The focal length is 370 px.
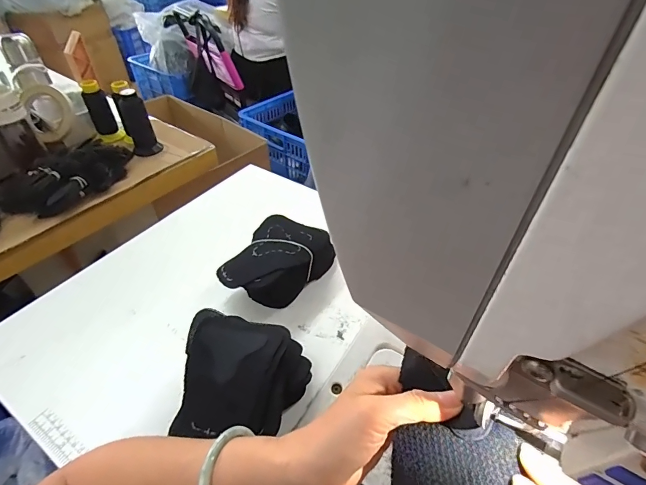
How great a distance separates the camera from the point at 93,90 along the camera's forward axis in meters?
0.743

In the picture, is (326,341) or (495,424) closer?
(495,424)

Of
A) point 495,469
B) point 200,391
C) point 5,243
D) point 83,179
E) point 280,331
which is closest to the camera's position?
point 495,469

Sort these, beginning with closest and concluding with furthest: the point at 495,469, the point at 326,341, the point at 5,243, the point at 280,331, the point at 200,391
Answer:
the point at 495,469 < the point at 200,391 < the point at 280,331 < the point at 326,341 < the point at 5,243

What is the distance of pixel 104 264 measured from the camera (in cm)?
55.0

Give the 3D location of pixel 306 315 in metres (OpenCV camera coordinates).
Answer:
(-0.023, 0.100, 0.510)

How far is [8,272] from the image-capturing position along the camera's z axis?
0.594m

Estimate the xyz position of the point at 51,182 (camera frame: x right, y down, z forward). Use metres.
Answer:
(-0.445, -0.098, 0.613)

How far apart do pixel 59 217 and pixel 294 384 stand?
0.511m

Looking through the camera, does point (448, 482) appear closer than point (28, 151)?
Yes

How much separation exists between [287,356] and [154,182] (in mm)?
499

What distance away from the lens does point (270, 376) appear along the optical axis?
0.379 metres

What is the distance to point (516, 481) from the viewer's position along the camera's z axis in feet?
0.655

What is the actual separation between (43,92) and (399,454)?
34.73 inches

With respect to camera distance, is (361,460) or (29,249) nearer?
(361,460)

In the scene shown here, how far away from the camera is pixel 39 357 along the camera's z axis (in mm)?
459

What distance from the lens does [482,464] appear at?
212 mm

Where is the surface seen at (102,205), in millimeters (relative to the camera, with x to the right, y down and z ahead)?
(-397, -66, 672)

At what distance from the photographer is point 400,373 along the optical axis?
254 millimetres

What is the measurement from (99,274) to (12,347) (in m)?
0.128

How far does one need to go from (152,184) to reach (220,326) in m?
0.433

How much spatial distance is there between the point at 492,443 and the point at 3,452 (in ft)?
2.322

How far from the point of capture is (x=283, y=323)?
0.491 metres
